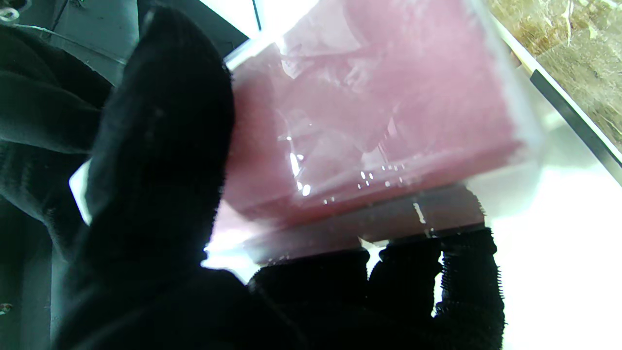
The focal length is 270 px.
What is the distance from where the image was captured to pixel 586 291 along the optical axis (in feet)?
1.289

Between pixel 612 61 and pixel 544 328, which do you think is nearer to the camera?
pixel 612 61

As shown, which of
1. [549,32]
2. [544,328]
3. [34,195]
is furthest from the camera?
[544,328]

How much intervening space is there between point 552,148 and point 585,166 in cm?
5.4

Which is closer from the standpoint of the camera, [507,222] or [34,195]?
[34,195]

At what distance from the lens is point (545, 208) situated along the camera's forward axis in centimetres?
44.8

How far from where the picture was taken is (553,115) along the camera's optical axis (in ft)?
1.539

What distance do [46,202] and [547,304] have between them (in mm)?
611

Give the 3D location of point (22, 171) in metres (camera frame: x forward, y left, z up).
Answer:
(0.132, 0.148, 0.004)

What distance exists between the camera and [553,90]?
446 millimetres

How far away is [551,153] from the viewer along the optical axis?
0.459m

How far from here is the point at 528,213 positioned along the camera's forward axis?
1.512 ft

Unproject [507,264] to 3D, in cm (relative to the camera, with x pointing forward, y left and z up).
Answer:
(46.2, -33.7, -14.9)

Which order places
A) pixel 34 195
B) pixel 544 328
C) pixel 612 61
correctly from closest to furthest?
pixel 34 195, pixel 612 61, pixel 544 328

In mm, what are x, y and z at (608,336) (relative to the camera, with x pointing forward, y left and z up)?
(367, -421, -225)

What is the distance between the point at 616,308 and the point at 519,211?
178 mm

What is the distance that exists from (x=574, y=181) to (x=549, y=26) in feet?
0.840

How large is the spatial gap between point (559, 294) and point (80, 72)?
640 millimetres

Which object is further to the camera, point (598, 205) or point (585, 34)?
point (598, 205)

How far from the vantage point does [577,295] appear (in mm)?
398

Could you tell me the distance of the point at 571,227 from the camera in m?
0.422

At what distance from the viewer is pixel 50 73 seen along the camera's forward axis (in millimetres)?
154

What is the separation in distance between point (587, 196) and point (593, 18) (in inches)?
11.63
